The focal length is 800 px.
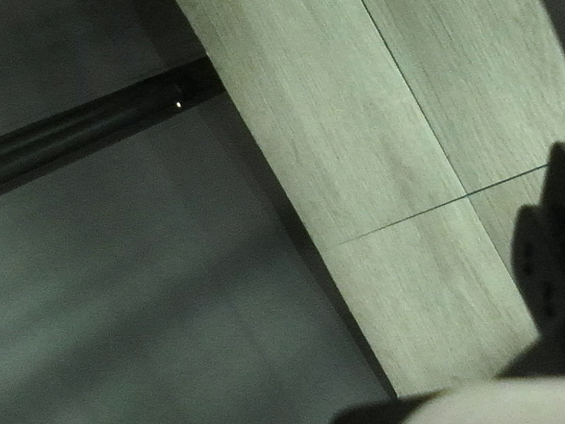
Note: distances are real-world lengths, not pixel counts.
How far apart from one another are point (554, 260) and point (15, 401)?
48.6cm

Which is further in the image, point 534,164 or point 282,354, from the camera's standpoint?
point 282,354

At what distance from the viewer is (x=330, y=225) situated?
64.7 cm

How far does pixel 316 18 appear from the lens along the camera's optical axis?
1.871 ft

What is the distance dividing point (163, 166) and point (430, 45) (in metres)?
0.270

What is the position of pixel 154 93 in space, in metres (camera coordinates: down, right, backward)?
(-0.107, -0.115, -0.717)

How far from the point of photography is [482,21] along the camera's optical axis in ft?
1.609

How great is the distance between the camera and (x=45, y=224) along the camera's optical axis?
610 mm

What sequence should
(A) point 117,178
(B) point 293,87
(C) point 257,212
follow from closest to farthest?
(B) point 293,87
(A) point 117,178
(C) point 257,212

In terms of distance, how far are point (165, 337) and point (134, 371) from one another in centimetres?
3.8

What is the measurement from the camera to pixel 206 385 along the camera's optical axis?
2.062ft

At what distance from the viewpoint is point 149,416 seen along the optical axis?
0.594m

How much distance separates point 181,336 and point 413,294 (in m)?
0.185

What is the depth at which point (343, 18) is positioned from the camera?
555 millimetres

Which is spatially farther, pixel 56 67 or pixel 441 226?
pixel 56 67

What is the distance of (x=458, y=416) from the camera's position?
0.079 metres

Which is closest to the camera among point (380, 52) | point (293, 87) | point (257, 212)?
point (380, 52)

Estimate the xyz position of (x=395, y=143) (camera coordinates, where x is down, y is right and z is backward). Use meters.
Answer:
(-0.049, 0.081, -0.571)

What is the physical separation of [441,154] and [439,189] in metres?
0.028

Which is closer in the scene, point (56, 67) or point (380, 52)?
point (380, 52)

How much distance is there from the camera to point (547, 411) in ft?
0.256

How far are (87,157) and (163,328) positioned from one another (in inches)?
6.04

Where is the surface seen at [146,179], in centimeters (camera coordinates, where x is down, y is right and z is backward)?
(-2.8, -11.5, -67.5)
